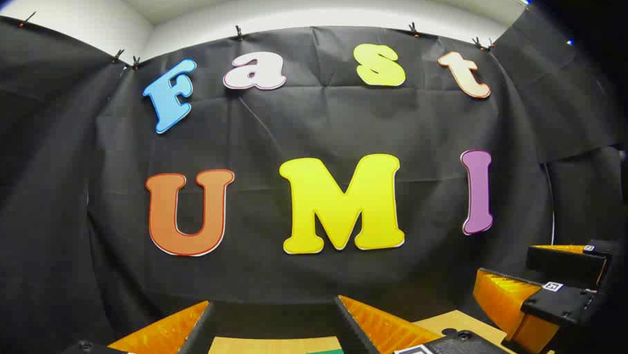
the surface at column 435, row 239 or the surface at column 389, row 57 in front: the surface at column 435, row 239
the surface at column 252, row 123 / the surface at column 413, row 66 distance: 69.4 centimeters
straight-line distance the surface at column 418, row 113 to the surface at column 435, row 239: 46.6 centimeters
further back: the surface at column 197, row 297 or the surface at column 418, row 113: the surface at column 418, row 113
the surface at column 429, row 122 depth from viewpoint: 68.7 centimeters
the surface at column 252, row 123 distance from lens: 57.6 centimeters
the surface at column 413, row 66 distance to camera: 72.6 centimeters
